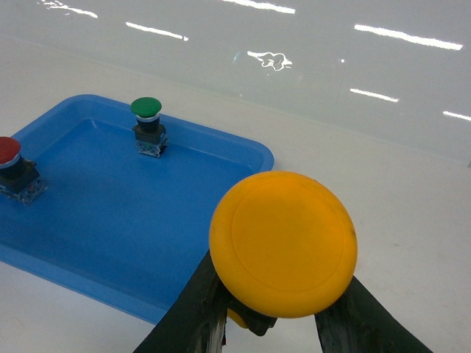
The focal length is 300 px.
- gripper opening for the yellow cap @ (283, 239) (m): 0.036
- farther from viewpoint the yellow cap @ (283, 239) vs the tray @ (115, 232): tray
